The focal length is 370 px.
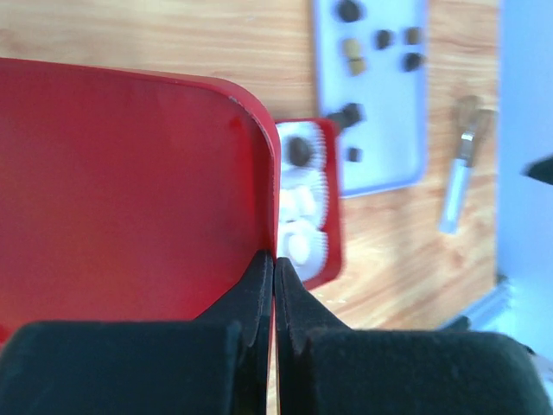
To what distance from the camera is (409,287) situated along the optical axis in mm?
624

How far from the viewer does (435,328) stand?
69.0 cm

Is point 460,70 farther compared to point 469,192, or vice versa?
point 469,192

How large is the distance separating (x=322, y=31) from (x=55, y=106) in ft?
1.297

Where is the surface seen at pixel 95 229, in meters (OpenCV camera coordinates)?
(-0.069, 0.008, 0.142)

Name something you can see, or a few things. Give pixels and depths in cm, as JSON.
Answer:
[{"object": "red lid", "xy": [74, 173], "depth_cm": 13.1}, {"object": "tray", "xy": [385, 147], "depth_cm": 54.5}, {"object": "red box", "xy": [333, 243], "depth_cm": 44.9}]

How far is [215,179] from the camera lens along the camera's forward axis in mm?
130

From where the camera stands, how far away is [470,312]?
30.14 inches

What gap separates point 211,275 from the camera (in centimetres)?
15.0

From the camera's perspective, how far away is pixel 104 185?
13.2cm

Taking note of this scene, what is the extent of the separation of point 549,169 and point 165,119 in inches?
15.53

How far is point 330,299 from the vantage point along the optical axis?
513mm

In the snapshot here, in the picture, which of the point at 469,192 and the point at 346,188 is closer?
the point at 346,188

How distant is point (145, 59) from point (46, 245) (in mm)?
241

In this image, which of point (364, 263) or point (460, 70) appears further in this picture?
point (460, 70)

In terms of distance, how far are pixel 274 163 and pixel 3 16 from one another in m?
0.279

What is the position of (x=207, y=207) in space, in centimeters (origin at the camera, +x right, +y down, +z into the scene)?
(-2.5, 0.0, 13.5)

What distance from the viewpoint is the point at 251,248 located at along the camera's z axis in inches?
5.66
